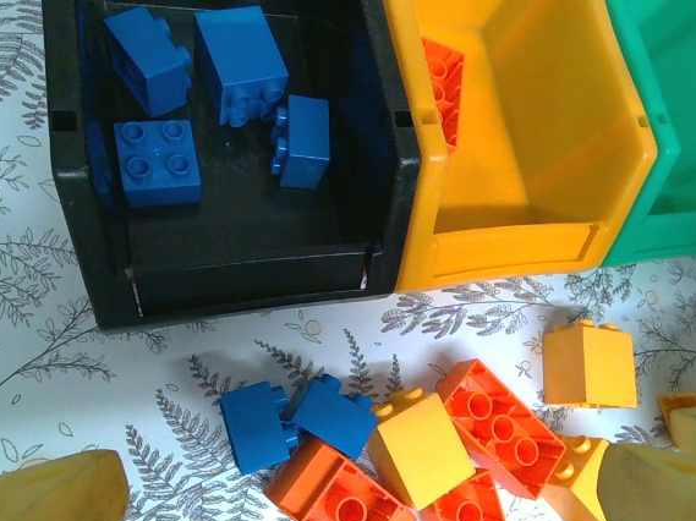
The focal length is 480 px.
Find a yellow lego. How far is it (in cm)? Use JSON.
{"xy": [420, 459], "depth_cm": 19.8}
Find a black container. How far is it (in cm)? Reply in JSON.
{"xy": [252, 257], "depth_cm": 18.3}
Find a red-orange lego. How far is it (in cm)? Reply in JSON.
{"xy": [510, 443], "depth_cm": 22.5}
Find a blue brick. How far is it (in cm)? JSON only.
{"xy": [151, 66], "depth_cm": 19.9}
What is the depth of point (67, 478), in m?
0.078
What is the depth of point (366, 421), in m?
0.195
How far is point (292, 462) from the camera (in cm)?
20.2
